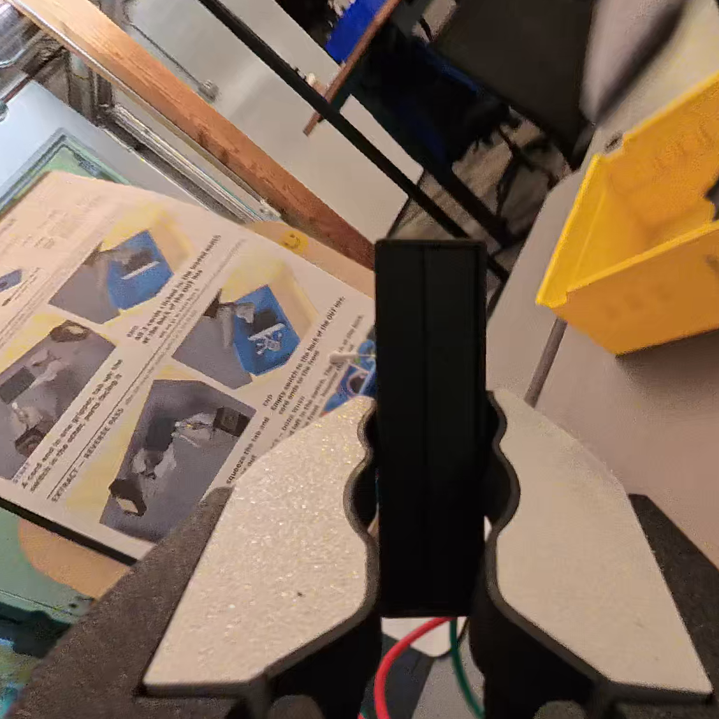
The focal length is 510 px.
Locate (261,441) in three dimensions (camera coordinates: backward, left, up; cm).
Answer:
(-42.5, 7.6, -7.0)

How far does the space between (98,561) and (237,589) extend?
363 mm

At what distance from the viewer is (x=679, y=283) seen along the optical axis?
371mm

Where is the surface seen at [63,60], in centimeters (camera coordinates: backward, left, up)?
(-429.6, 199.9, 201.3)

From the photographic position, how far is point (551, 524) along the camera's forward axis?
0.08m

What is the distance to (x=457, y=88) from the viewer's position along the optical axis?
3007 millimetres

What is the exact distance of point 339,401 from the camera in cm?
44.4

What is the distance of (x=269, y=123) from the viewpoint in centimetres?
546.0

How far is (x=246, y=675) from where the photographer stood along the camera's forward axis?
6.1 cm

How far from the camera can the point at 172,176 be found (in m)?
4.90

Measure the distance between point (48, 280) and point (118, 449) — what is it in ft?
0.58

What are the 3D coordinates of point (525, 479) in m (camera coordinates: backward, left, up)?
(-0.090, -0.031, -0.023)

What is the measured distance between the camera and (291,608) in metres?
0.07

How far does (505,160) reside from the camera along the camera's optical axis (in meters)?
3.84
